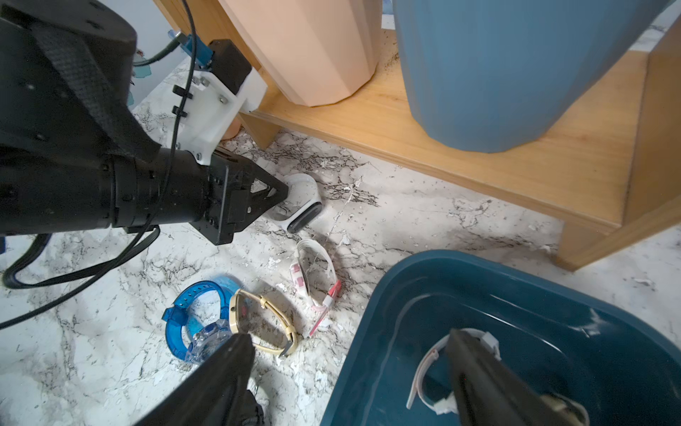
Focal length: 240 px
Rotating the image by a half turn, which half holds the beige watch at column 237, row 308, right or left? right
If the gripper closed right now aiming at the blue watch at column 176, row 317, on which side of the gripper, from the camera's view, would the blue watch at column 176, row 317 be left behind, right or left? left
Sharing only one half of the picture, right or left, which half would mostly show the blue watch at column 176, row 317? left
